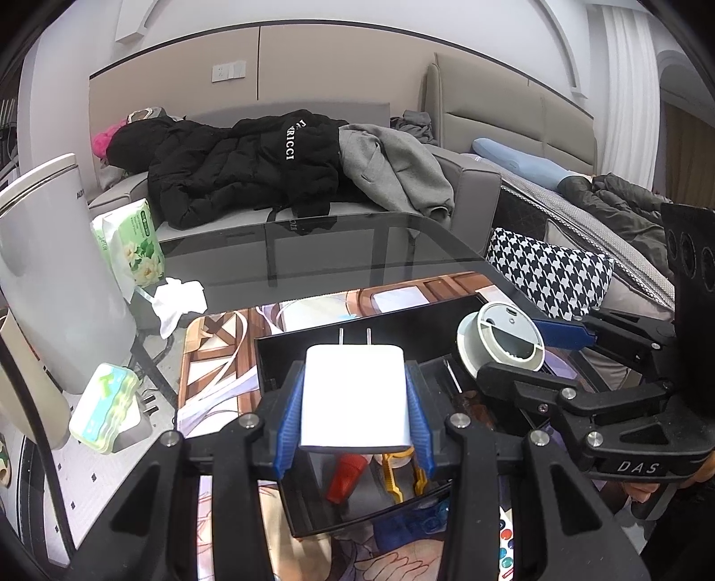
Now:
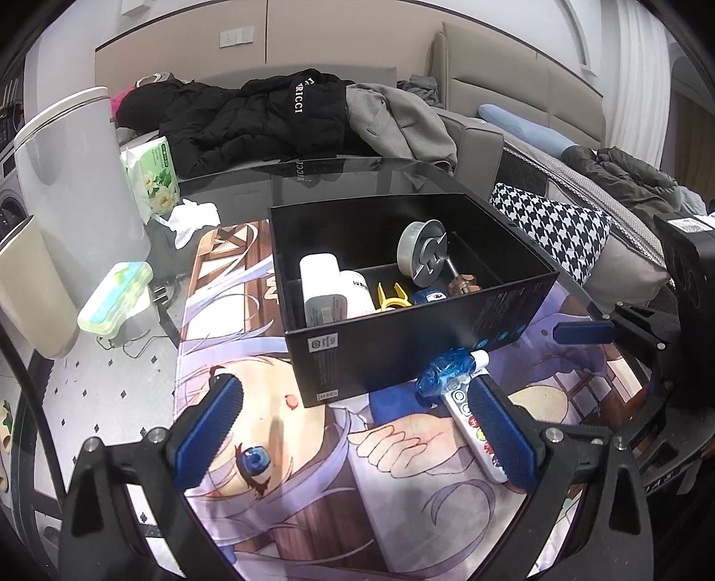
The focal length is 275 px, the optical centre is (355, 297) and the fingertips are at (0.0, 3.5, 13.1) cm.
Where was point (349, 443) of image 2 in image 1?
[356, 569]
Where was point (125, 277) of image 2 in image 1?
[111, 387]
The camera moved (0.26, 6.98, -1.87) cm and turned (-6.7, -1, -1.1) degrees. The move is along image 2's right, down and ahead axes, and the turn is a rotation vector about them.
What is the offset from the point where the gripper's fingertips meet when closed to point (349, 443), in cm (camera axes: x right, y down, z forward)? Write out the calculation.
Match in image 1: (356, 569)
Lens distortion: too large to triangulate
Estimated depth ≈ 14.2 cm
Right of the camera ≈ -0.4 cm
Down from the camera ≈ 8.4 cm
Offset = (right, down, depth) − fingertips = (-0.4, 8.4, 14.2) − (0.0, 3.5, 13.1) = (-0.4, 4.9, 1.1) cm
Would closing now pinch that exact spot? no
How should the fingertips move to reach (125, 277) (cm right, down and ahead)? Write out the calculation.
Match in image 1: (111, 387)
Lens distortion: too large to triangulate
Estimated depth ≈ 17.8 cm
Right of the camera ≈ -20.3 cm
Down from the camera ≈ -1.7 cm
Offset = (right, down, depth) − fingertips = (-20.3, -1.7, 17.8) − (0.0, 3.5, 13.1) = (-20.3, -5.2, 4.7) cm
Would closing now pinch that exact spot? no
